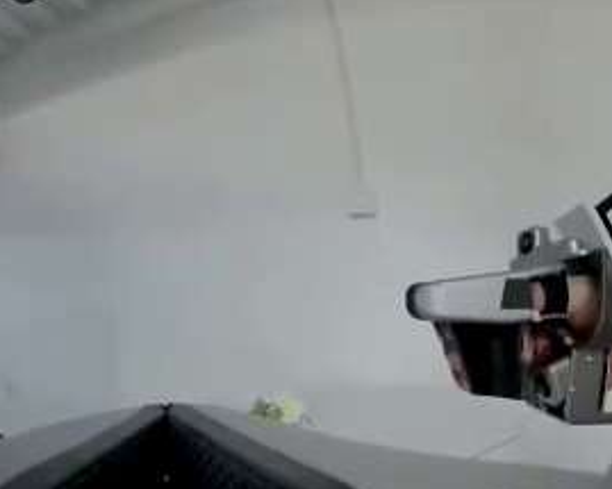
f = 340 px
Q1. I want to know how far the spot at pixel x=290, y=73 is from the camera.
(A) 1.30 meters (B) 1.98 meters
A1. A

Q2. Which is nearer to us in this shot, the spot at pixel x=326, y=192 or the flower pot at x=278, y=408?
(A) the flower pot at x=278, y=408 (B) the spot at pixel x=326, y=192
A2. A

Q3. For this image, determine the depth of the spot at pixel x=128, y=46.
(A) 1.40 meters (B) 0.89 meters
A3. A

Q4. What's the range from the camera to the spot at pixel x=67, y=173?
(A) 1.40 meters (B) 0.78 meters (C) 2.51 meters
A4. A

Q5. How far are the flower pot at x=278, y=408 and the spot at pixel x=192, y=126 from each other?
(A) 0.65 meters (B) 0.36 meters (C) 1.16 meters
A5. C

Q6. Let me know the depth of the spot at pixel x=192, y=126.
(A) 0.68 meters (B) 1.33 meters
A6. B

